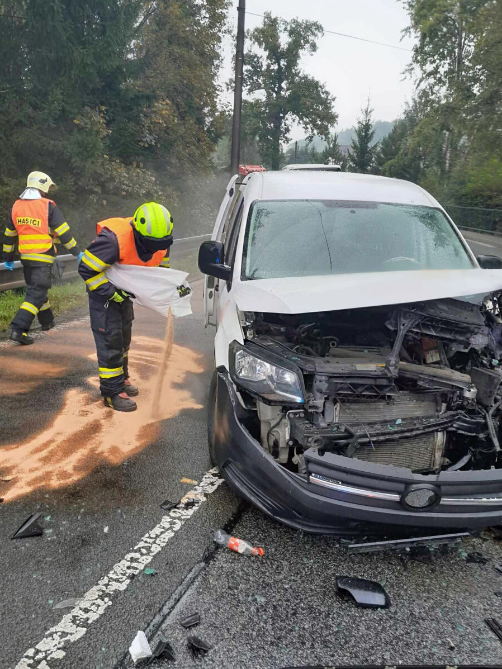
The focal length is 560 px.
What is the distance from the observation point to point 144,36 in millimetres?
17359

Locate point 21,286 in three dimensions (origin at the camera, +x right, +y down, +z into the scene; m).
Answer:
(-3.47, -0.73, 8.57)

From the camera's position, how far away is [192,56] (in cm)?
1883

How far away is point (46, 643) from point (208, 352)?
4.58 meters

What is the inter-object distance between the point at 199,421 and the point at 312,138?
4774 cm

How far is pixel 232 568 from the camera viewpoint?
284cm

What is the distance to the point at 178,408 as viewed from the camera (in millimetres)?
4979

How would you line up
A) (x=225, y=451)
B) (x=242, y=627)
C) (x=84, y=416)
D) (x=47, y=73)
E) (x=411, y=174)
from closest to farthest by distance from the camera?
(x=242, y=627), (x=225, y=451), (x=84, y=416), (x=47, y=73), (x=411, y=174)

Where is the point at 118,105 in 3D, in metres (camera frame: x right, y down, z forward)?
(-3.46, -6.00, 14.80)

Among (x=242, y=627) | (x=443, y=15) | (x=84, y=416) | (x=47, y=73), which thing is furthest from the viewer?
(x=443, y=15)

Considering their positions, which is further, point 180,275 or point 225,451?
point 180,275

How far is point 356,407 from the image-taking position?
3.06 m

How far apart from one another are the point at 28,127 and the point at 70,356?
26.7 ft

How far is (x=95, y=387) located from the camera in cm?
536

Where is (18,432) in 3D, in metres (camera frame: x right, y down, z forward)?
(-1.78, 0.75, 4.32)

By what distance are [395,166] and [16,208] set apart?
137ft

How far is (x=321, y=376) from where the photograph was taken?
2986 mm

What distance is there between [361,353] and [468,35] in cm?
3513

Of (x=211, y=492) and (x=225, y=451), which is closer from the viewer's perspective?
(x=225, y=451)

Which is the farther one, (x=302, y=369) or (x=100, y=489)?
(x=100, y=489)

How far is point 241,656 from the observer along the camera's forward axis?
2.28 m

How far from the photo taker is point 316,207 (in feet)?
14.6

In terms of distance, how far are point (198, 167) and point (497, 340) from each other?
1825 cm
